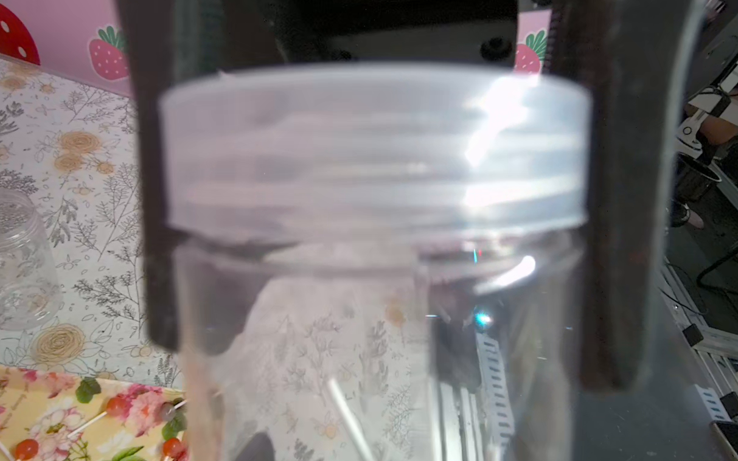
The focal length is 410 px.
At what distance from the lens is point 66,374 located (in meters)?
0.375

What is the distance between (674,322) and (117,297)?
835mm

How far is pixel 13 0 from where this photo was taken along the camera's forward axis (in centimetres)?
59.9

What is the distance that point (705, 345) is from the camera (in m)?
0.668

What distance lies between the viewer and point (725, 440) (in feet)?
1.781

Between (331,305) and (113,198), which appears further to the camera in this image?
(113,198)

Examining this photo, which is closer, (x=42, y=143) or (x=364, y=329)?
(x=364, y=329)

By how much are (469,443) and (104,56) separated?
78.0 cm

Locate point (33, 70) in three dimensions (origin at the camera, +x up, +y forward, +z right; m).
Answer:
(0.222, 0.629, -0.490)

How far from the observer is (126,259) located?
18.58 inches

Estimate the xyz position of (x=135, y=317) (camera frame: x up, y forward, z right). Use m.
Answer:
(-0.082, 0.435, -0.234)

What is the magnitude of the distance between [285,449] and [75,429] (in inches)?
15.85

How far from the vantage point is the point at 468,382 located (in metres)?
0.049

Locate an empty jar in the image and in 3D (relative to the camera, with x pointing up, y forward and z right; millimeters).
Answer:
[3, 255], at (-18, 354, -295)

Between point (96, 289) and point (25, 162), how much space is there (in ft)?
0.673

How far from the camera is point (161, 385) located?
40.0cm

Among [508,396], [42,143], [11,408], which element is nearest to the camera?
[508,396]

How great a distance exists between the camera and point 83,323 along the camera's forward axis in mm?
418
